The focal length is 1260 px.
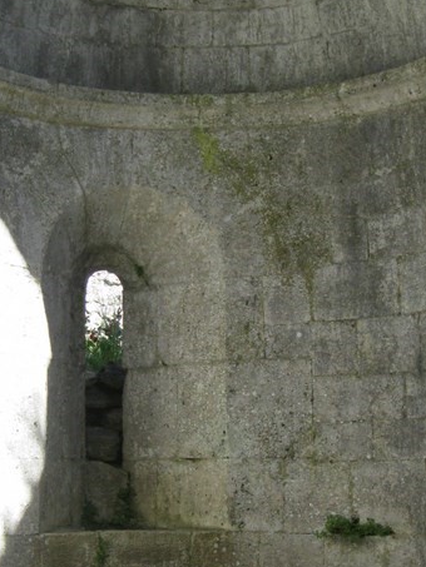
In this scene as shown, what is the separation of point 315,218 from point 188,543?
96.8 inches

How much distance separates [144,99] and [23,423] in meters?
2.48

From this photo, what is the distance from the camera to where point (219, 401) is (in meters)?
8.92

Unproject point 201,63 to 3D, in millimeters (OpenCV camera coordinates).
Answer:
(-90, -1614, 9425)

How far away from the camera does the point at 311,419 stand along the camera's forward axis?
873cm

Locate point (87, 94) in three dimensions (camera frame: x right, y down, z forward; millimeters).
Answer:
(-885, -1322, 8945)

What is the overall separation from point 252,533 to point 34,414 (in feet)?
5.65

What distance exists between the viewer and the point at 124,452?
9.31 meters

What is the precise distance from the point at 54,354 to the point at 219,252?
55.0 inches

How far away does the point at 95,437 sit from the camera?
30.8 ft

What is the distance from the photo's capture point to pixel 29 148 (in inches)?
343

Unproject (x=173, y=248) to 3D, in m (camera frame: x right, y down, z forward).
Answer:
(-0.29, -0.25, 9.24)

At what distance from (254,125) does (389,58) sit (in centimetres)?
105

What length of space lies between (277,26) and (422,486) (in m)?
3.52

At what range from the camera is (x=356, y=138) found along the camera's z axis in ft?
29.3

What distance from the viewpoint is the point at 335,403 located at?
28.4 ft

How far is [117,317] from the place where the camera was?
13013 mm

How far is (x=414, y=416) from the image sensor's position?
27.2 ft
